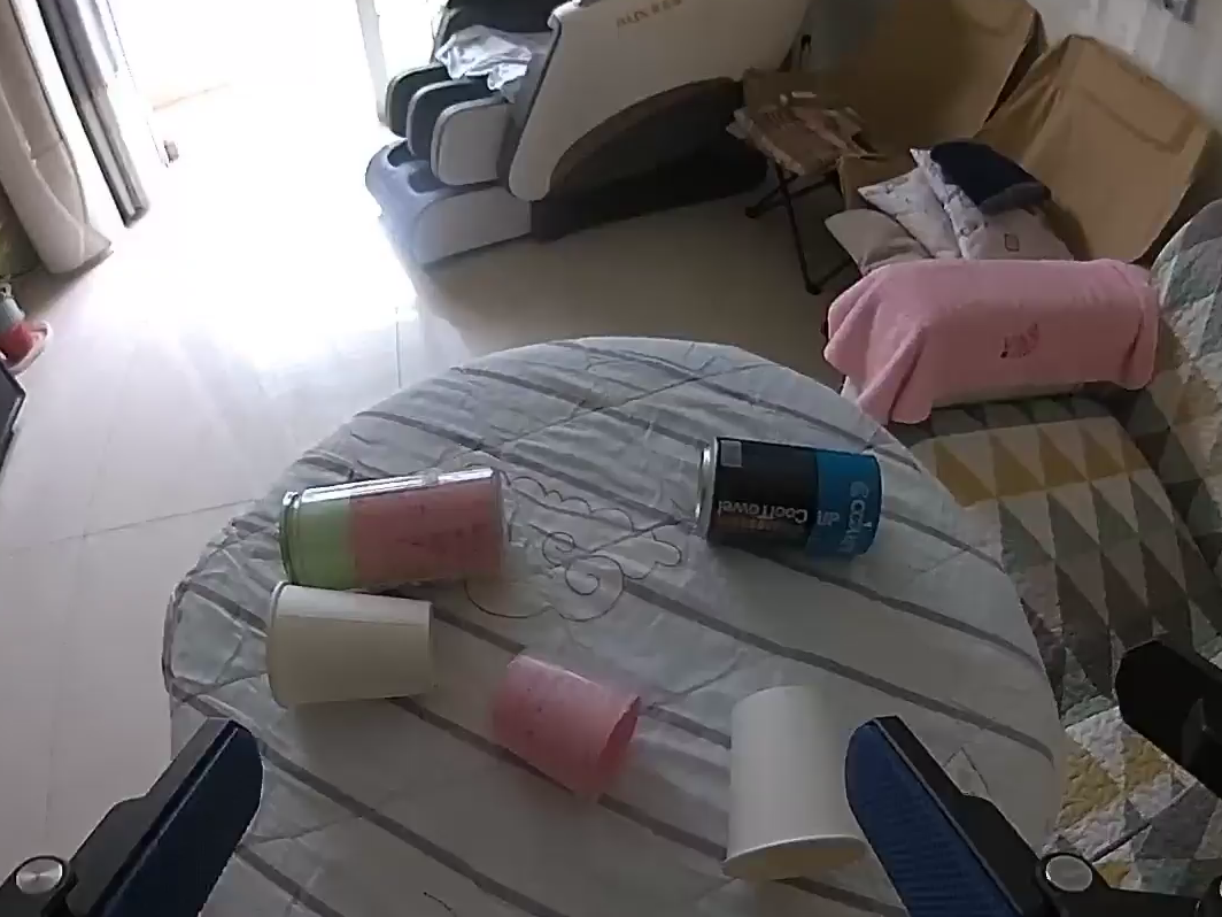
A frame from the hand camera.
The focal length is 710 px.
Prompt: The white cup near (331, 647) narrower than 4 cm? (yes/no)
Response: No.

Prompt: Horizontal centring check: should the white cup near (331, 647) move left or right, with the camera held still?
Response: right

